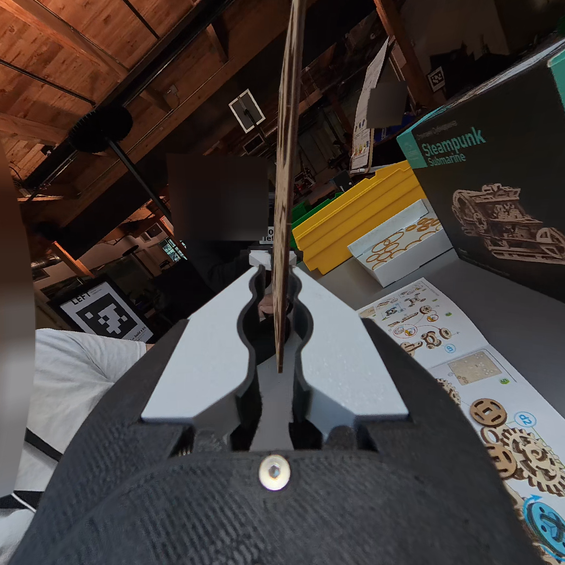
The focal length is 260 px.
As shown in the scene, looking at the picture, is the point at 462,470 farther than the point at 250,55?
No

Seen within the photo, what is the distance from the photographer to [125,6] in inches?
112.52

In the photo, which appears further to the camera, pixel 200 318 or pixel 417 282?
pixel 417 282

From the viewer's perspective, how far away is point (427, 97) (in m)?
4.228

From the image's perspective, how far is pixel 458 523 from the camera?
43 mm

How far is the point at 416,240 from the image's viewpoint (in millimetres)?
462

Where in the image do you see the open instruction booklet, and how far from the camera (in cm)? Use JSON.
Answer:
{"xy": [457, 366], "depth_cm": 21.4}

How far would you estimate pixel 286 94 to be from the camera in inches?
4.70

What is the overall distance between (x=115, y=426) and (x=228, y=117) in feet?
18.804

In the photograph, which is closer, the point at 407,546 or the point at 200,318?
the point at 407,546

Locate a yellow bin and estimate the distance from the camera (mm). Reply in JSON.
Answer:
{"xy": [349, 220], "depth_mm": 557}

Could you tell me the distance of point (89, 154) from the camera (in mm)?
4528

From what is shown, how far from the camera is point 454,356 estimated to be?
0.226 meters

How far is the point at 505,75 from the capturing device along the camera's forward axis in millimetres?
161

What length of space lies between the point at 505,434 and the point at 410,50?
575.5cm

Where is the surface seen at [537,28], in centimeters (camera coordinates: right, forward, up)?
(336.9, 362.8, 335.6)

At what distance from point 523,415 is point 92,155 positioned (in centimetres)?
604.8

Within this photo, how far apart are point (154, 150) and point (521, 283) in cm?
581.6

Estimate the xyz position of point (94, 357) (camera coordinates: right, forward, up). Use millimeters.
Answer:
(-334, 459, -135)
